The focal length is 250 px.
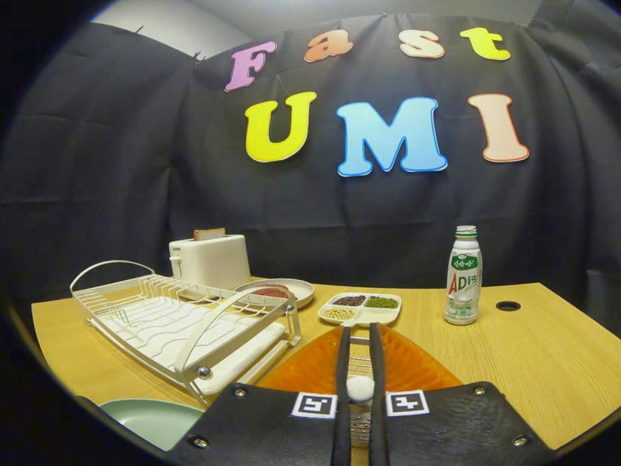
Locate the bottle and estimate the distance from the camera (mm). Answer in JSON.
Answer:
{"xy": [463, 275], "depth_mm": 338}

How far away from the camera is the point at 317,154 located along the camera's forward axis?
2.561 ft

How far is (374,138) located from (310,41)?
0.63 meters

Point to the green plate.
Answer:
(156, 421)

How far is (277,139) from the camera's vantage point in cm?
83.0

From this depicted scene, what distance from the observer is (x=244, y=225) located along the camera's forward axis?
902mm

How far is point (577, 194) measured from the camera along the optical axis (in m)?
0.42

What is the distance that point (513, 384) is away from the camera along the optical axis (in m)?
0.16

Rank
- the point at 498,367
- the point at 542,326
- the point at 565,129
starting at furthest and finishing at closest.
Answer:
the point at 565,129
the point at 542,326
the point at 498,367

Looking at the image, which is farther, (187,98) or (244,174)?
(187,98)

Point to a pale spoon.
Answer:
(360,388)

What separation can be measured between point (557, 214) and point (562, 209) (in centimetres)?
2.8

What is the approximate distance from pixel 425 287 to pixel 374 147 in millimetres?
516

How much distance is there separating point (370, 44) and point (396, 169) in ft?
2.01

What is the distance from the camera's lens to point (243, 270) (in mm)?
694

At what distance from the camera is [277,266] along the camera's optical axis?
0.86 meters

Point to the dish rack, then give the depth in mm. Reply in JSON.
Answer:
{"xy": [171, 321], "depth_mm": 400}

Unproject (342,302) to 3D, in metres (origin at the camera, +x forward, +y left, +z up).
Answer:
(0.507, -0.062, -0.167)

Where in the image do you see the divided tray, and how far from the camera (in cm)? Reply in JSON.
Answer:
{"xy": [360, 311], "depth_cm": 44.4}

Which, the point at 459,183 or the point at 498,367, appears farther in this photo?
the point at 459,183

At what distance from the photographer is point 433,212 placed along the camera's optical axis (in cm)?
65.8

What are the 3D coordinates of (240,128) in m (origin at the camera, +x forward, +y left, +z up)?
(0.885, 0.291, 0.455)

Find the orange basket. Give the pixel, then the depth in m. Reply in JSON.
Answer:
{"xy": [413, 367], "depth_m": 0.085}
